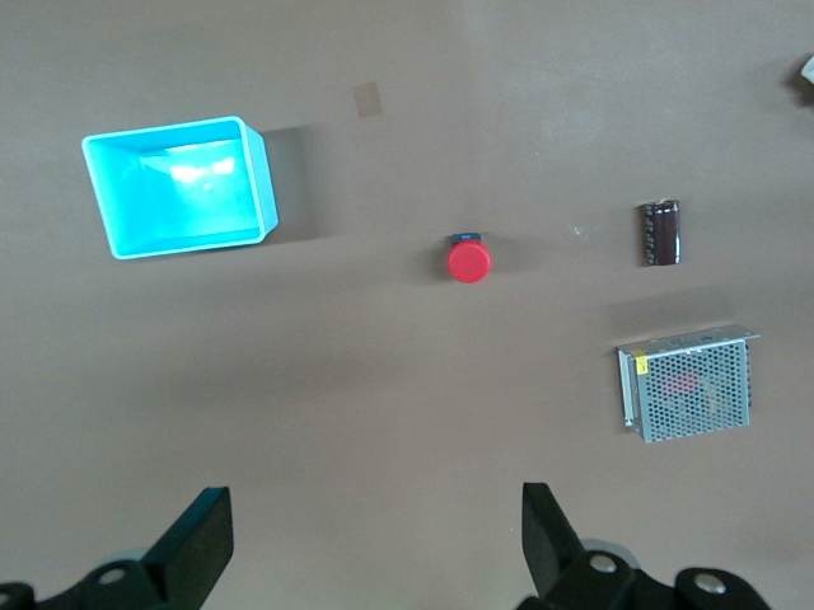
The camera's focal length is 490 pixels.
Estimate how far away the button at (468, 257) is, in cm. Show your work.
True span ~ 3.9 cm
Edges: (447, 257), (490, 257)
Span in pixels = 490 - 447 = 43 px
Depth = focal length * true span / span in pixels = 490 * 3.9 / 43 = 44.4 cm
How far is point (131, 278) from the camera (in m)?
0.527
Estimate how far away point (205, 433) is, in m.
0.572
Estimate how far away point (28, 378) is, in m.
0.560
